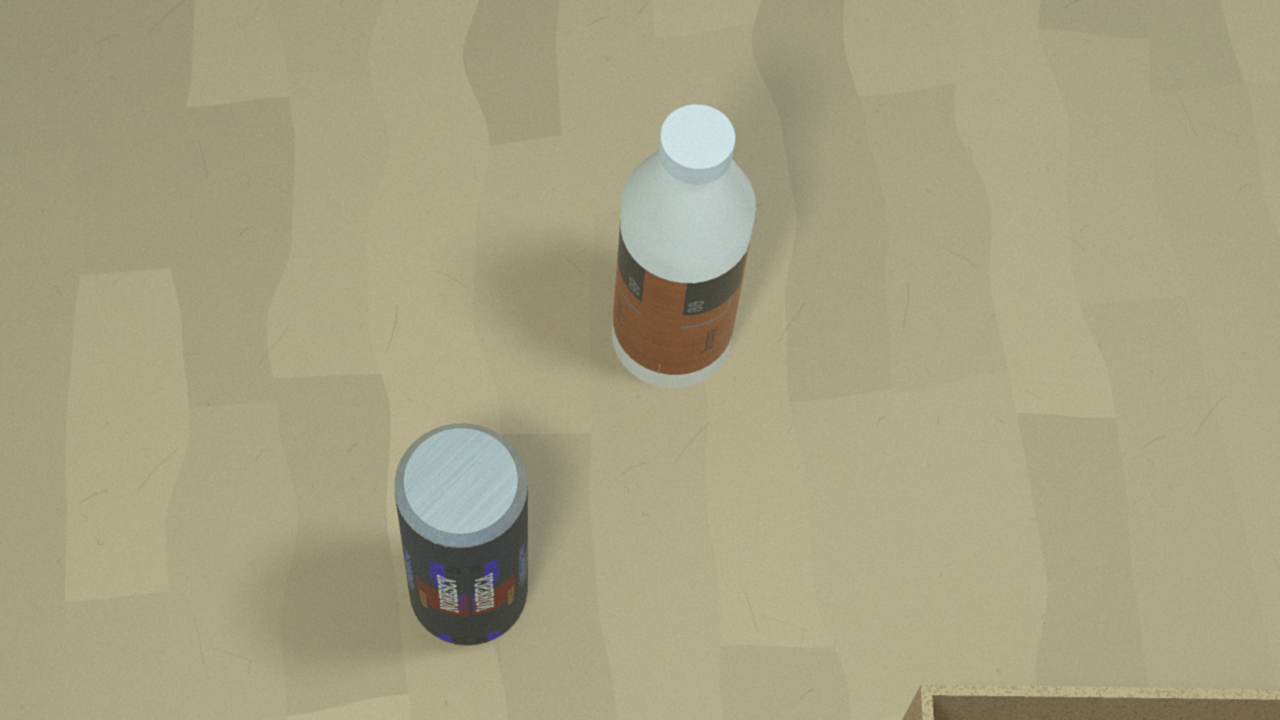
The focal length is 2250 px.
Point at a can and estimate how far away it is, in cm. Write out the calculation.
Pixel: (464, 532)
Edges: (400, 534), (527, 534)
Size in pixels = 527 - 400 = 127 px
Physical size ≈ 5.2 cm
Depth = focal length * physical size / size in pixels = 2250 * 5.2 / 127 = 92.1 cm
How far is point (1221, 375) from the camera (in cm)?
107.6
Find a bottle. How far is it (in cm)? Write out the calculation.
Pixel: (682, 252)
Edges: (619, 235), (746, 257)
Size in pixels = sqrt((746 - 619)^2 + (257 - 235)^2) = 129 px
Physical size ≈ 5.5 cm
Depth = focal length * physical size / size in pixels = 2250 * 5.5 / 129 = 95.9 cm
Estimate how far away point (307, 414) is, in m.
1.046
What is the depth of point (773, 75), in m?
1.136
